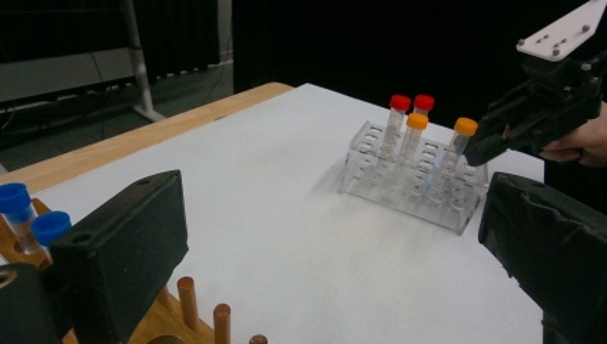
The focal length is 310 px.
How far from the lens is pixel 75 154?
1.483ft

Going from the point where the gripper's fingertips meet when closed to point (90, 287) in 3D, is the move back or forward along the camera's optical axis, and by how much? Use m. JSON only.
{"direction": "back", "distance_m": 0.056}

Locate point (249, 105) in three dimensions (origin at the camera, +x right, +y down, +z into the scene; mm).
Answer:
(-113, -141, 651)

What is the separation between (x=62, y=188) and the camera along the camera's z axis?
0.361m

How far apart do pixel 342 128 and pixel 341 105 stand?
0.354 ft

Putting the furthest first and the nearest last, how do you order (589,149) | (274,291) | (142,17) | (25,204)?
(142,17) > (589,149) > (274,291) > (25,204)

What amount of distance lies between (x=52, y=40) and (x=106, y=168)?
5.842ft

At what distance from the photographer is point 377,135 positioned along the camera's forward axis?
0.400 meters

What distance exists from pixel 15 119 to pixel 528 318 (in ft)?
7.409

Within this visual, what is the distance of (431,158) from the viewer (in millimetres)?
369

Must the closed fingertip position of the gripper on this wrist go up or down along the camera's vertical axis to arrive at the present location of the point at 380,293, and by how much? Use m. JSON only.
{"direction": "down", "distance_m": 0.104}

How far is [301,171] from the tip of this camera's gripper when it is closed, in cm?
32.6

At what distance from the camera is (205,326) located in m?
0.233

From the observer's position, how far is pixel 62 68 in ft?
4.708

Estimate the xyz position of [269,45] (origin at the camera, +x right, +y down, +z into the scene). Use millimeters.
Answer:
(-166, -626, 1525)

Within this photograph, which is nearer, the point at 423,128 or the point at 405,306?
the point at 405,306

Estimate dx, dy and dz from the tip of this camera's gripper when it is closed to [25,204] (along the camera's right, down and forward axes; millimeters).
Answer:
(-171, 11, 66)

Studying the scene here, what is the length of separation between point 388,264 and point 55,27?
2095mm

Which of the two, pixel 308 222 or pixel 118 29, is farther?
pixel 118 29

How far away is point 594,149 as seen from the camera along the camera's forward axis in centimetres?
32.4

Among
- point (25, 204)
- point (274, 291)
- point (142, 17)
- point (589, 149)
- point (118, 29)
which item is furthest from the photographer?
point (142, 17)

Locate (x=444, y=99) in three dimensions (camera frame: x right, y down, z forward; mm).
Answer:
(488, -253, 1074)

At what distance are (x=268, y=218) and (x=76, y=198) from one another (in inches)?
8.62

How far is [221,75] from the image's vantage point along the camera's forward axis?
8.401 feet

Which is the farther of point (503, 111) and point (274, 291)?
point (503, 111)

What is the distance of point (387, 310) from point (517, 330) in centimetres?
11.4

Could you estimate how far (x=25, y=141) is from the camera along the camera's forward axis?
152.2cm
